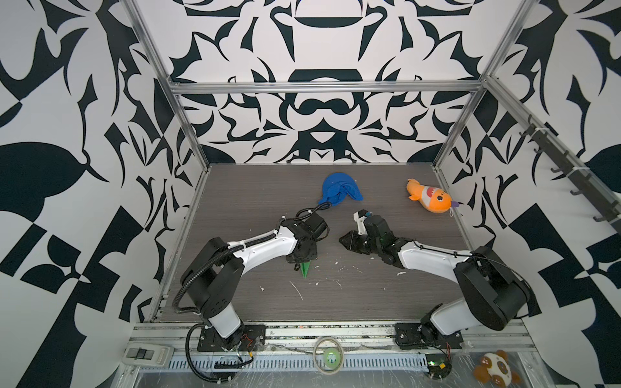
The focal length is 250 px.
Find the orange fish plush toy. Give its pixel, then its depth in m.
(436, 199), 0.998 m
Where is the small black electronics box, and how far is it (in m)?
(439, 366), 0.716 m
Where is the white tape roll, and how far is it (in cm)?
(314, 360), 70.3 cm
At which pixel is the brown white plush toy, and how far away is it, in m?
(495, 368), 0.682 m
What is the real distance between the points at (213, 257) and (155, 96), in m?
0.715
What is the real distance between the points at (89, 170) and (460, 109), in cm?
131.7
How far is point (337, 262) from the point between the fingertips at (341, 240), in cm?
8.5
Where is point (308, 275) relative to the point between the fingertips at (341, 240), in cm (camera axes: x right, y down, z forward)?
-12.0, 11.5, -4.4
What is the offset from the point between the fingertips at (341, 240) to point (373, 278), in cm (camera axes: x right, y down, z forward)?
11.2, 13.1, -3.1
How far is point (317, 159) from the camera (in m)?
1.257
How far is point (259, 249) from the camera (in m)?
0.525
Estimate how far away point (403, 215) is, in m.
1.052
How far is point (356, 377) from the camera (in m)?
0.692
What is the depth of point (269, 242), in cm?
55.5
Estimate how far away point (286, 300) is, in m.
0.833
